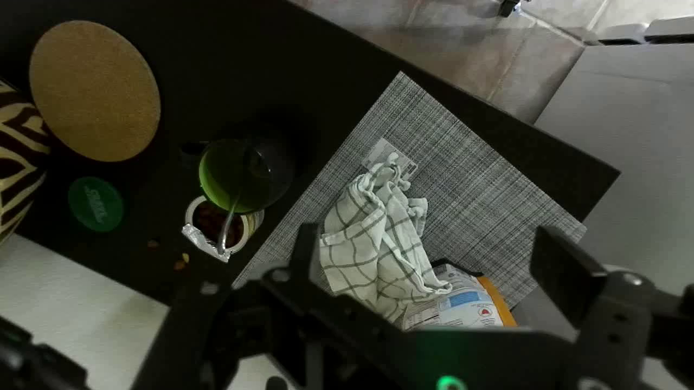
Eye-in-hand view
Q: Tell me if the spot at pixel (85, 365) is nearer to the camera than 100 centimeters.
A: Yep
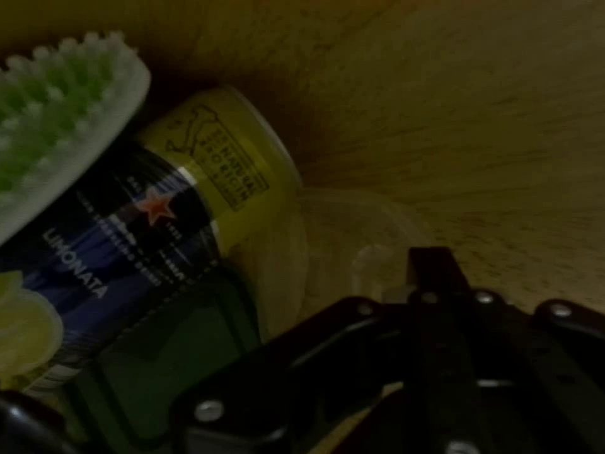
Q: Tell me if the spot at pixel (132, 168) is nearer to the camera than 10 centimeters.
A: Nope
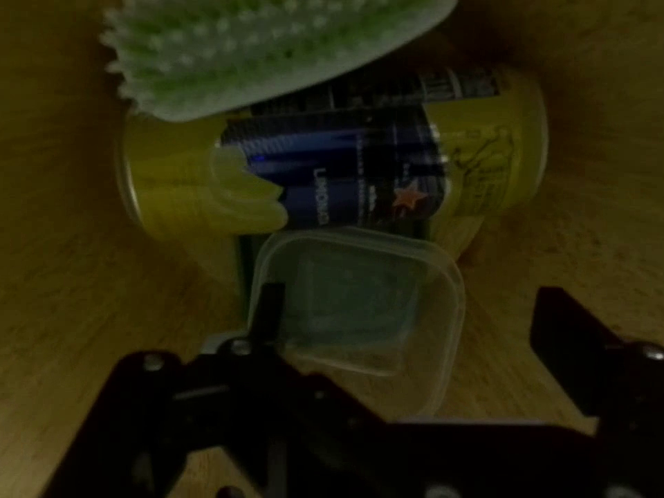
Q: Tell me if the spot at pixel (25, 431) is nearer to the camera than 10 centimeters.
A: Nope
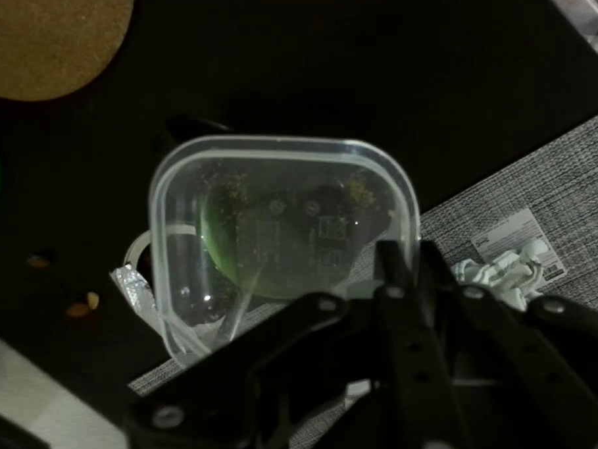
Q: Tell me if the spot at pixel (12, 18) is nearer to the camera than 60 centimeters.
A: Yep
